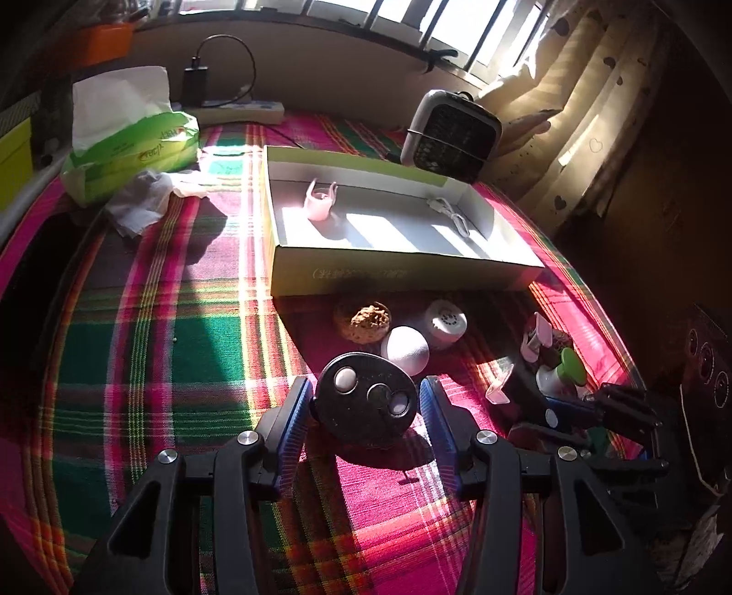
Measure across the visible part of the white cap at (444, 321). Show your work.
Real span ≈ 2.9 cm
Edges: (436, 299), (453, 343)
Span in the image = sqrt((453 - 436)^2 + (343 - 299)^2) = 47 px
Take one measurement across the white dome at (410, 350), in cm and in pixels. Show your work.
Real span ≈ 2.5 cm
Edges: (387, 334), (427, 363)
Span in the image = sqrt((427 - 387)^2 + (363 - 334)^2) = 49 px
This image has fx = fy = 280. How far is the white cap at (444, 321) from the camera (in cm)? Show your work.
Distance from the camera = focal length * real span / span in the image = 280 * 2.9 / 47 = 17.3 cm
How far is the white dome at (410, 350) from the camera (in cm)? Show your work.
Distance from the camera = focal length * real span / span in the image = 280 * 2.5 / 49 = 14.3 cm
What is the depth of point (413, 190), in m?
0.292
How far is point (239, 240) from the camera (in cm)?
17.3
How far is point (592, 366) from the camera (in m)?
0.225
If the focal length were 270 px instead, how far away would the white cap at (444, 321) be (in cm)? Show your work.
Distance from the camera = focal length * real span / span in the image = 270 * 2.9 / 47 = 16.7 cm
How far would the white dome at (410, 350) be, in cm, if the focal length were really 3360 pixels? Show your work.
Distance from the camera = focal length * real span / span in the image = 3360 * 2.5 / 49 = 171.4 cm
